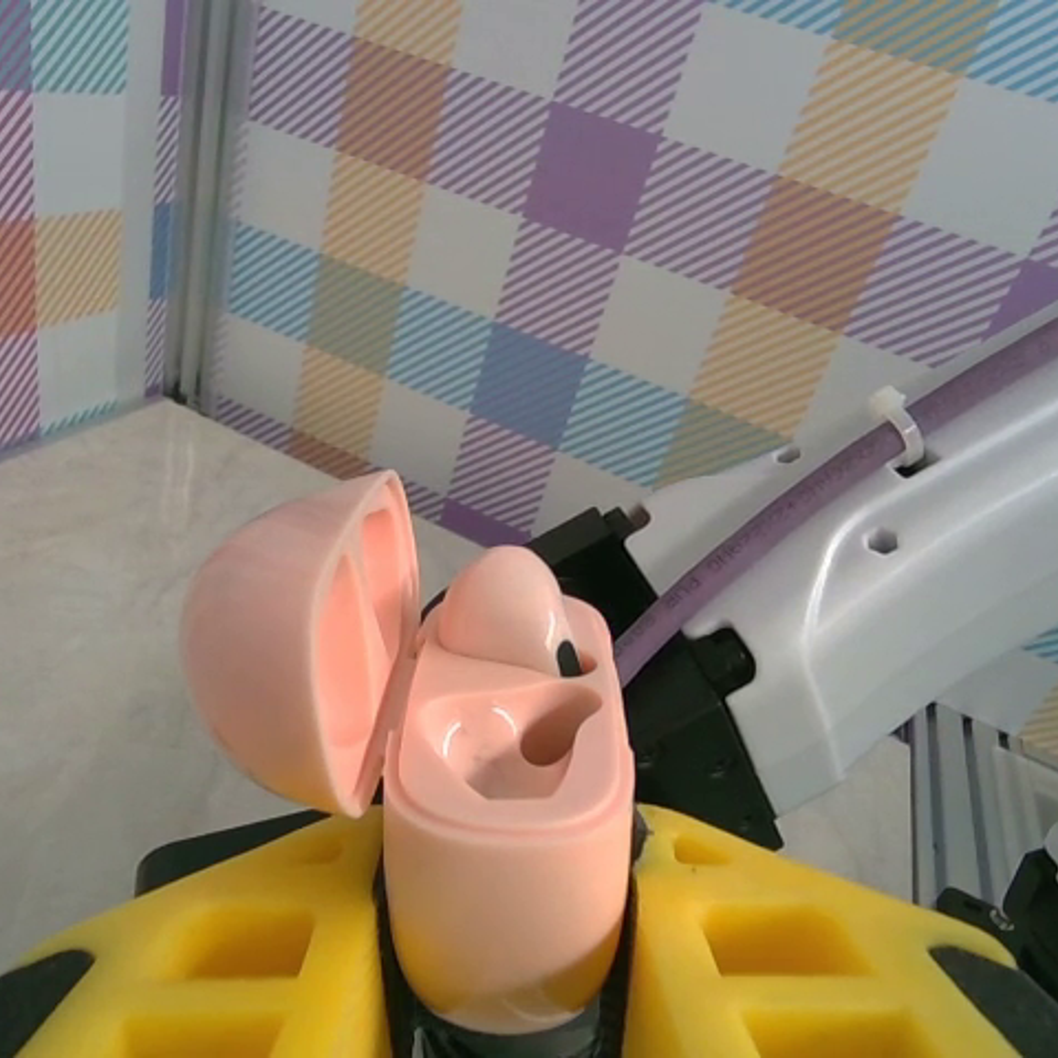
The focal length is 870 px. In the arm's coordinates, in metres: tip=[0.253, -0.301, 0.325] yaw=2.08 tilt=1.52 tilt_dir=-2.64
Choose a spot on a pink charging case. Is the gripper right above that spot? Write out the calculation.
Pink charging case: pixel (503, 816)
Spot straight below the gripper: (508, 859)
Offset right in the image ≈ -0.007 m
Offset up in the image ≈ -0.017 m, after correcting for the viewing angle (in raw pixels, the point is above the landing spot)
Image right, in the arm's axes = (cos(yaw), sin(yaw)) = (cos(2.08), sin(2.08)) = (-0.487, 0.873)
Image up, in the arm's axes = (-sin(yaw), cos(yaw)) = (-0.873, -0.487)
Move = offset right × image right + offset up × image up = -0.007 × (-0.487, 0.873) + (-0.017) × (-0.873, -0.487) = (0.018, 0.002) m
Target = tip + move = (0.253, -0.301) + (0.018, 0.002) = (0.271, -0.299) m
Length of the move = √(0.018² + 0.002²) = 0.018 m
Lined up (within 0.02 m)? 0.018 < 0.02, so yes
